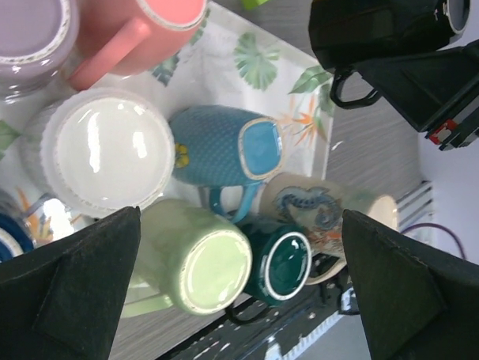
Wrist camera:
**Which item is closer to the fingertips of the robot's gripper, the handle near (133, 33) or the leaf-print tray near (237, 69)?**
The handle

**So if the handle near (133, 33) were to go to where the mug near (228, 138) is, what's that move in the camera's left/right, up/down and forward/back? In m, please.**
Right 0.059 m / down 0.063 m / forward 0.051 m

